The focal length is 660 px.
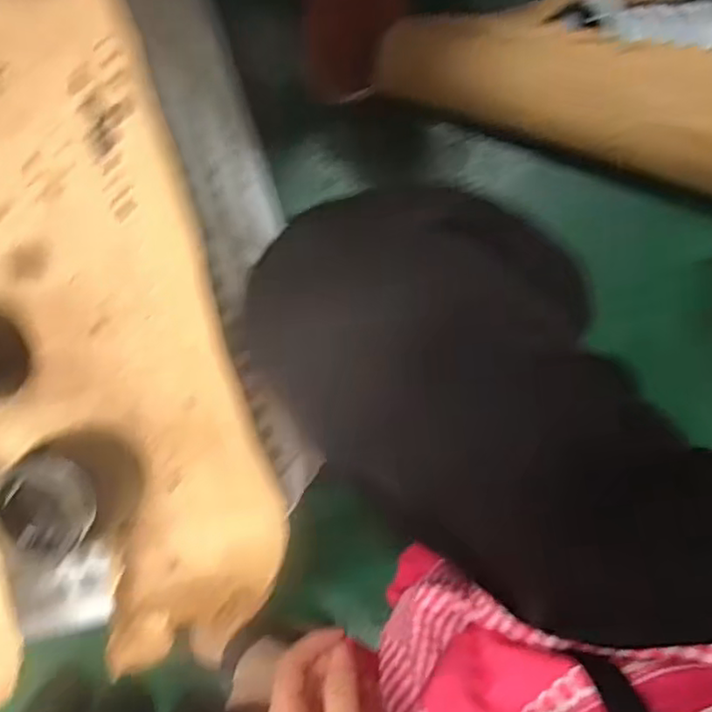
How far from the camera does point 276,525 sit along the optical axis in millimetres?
373

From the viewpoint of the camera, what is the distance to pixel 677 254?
0.63 m

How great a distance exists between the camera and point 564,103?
0.59 m

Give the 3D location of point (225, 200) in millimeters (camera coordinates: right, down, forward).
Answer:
(-116, -137, 584)

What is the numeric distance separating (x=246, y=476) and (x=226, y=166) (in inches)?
12.61

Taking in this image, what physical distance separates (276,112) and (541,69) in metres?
0.27

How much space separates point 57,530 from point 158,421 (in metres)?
0.09

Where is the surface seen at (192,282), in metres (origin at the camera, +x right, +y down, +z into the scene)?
(-0.094, -0.042, 0.376)

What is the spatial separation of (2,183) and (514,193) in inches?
18.65

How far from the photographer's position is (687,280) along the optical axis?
0.64m

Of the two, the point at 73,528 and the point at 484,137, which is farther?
the point at 484,137

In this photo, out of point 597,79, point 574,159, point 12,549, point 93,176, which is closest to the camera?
point 12,549

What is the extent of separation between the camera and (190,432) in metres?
0.40

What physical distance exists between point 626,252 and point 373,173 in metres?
0.27

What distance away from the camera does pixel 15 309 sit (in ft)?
1.34

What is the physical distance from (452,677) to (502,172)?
0.47 m

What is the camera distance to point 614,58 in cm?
55.8

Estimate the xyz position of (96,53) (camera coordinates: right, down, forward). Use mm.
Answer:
(-151, -175, 383)

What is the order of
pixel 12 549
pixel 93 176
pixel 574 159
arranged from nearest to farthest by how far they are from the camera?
pixel 12 549
pixel 93 176
pixel 574 159

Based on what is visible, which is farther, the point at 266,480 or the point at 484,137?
the point at 484,137

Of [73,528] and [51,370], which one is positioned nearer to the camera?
[73,528]

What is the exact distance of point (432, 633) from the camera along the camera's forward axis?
502 mm

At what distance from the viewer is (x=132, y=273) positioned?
1.298 feet
